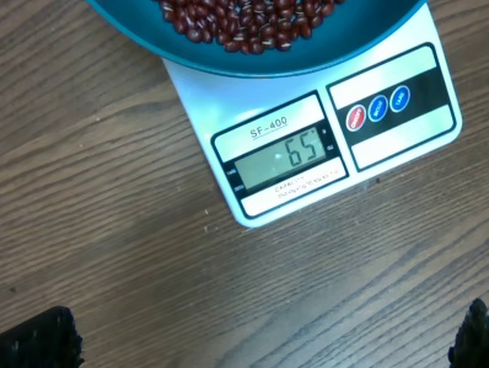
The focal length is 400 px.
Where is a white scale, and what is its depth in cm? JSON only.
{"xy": [304, 133], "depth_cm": 23.6}
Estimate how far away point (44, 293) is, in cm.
25.3
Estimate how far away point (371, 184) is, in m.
0.260
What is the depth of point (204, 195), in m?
0.253
